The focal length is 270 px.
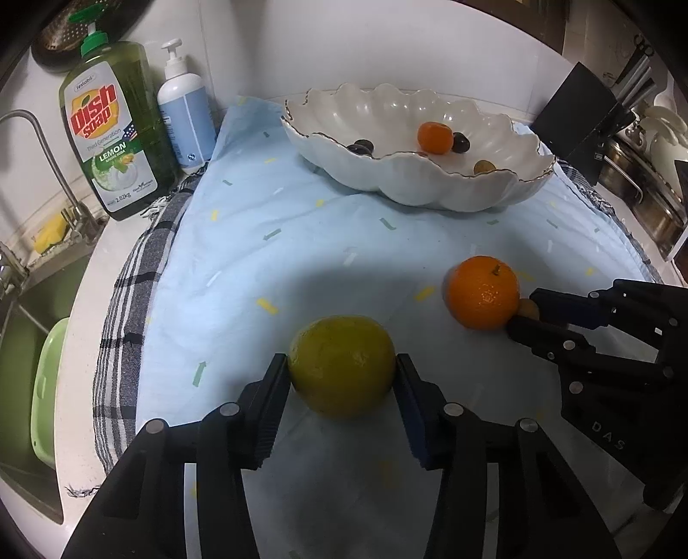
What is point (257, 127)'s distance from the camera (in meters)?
0.29

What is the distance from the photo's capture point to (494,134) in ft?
0.83

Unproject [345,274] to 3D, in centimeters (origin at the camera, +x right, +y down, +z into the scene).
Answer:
(0.3, -1.2, 17.1)

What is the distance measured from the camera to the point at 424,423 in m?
0.07

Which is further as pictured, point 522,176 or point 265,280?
point 522,176

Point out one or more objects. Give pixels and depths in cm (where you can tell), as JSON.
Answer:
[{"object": "green dish soap bottle", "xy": [112, 128]}, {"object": "checked towel", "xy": [137, 301], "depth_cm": 16.1}, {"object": "yellow-green lemon", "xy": [341, 366], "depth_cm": 9.4}, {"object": "white scalloped bowl", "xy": [430, 189], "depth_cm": 16.2}, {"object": "black knife block", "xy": [580, 112]}, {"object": "white pump bottle", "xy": [186, 115], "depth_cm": 21.1}]

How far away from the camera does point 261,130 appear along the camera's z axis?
11.78 inches

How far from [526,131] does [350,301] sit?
0.48m

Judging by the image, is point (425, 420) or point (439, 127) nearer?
point (425, 420)

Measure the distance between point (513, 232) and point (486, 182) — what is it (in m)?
0.09

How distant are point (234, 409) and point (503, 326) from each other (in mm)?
159

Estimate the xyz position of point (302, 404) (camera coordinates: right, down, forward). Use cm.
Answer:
(-1.9, 5.6, 12.4)

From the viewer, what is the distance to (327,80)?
0.28 meters

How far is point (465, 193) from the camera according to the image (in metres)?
0.16

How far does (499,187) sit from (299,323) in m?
0.16

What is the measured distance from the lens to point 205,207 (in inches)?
8.59

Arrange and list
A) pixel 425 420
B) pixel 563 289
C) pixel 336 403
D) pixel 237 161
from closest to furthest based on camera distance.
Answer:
pixel 425 420, pixel 336 403, pixel 563 289, pixel 237 161

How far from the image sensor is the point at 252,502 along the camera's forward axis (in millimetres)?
92
